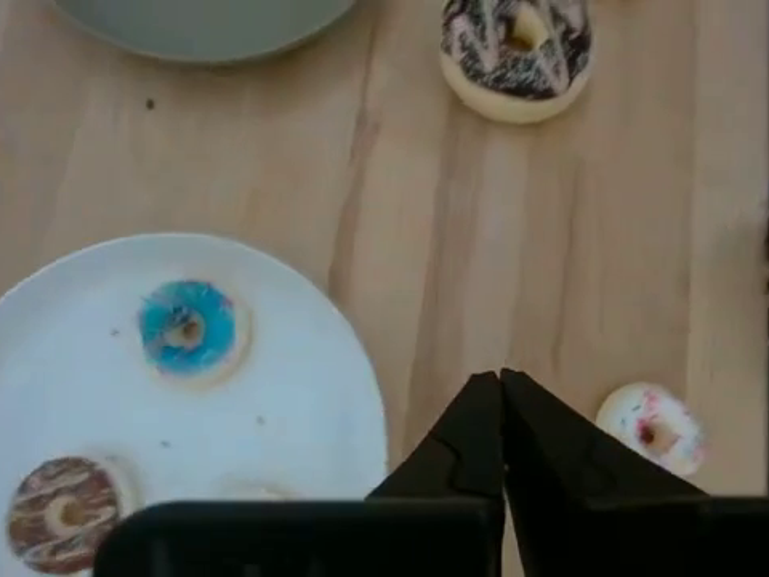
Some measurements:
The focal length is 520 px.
**Suppose you trimmed away the right half of the picture. Would most of the brown mini donut at (72,499) remain?**
Yes

**Putting the mini blue donut at (193,322) and the brown mini donut at (72,499) in a lunchbox without changing their sideways order in the image, on which side does the mini blue donut at (193,322) end up: right or left?**
Right

**To keep a tool well away from the pink-white mini donut at (644,417), on which side of the mini blue donut at (193,322) should it wait, left or right in the image?**
Left

**To find the pink-white mini donut at (644,417) in a copy of this photo flipped top-to-bottom, should you look on the right or left?**
Right

